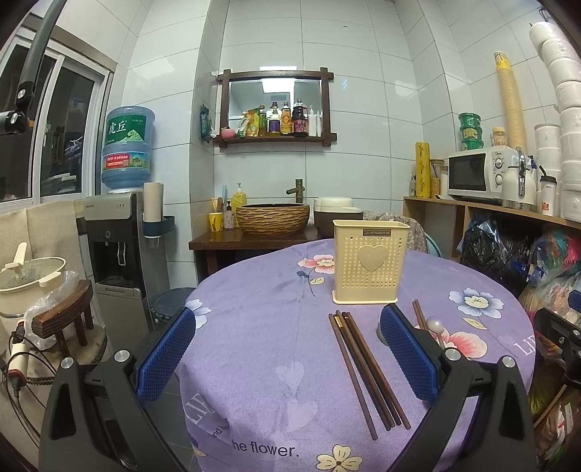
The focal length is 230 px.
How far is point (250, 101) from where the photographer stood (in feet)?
4.394

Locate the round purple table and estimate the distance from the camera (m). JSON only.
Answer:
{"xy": [271, 350], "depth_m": 0.294}

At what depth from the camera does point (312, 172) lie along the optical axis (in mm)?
1436

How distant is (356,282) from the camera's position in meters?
0.417

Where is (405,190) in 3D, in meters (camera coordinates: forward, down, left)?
(1.472, -0.327, -0.817)

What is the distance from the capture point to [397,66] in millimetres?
1285

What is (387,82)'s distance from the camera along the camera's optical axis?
1.318 m

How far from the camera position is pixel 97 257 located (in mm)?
793

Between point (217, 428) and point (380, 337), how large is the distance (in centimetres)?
26.0

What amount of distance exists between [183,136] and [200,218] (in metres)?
0.452

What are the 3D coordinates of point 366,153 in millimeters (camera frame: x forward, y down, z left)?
(1422, -552, -510)

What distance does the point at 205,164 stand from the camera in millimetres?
1237

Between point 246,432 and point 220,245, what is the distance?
920mm

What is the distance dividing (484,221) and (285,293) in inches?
37.57

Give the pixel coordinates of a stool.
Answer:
[63, 320]

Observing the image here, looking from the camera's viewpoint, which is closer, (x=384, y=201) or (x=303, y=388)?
(x=303, y=388)

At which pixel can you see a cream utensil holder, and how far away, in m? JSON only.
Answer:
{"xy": [369, 261], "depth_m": 0.402}

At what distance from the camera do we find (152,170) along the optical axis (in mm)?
997

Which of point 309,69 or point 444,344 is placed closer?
point 444,344

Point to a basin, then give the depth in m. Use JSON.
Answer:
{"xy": [271, 218], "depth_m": 1.041}

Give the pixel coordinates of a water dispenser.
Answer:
(118, 236)

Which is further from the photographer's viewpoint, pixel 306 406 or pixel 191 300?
pixel 191 300
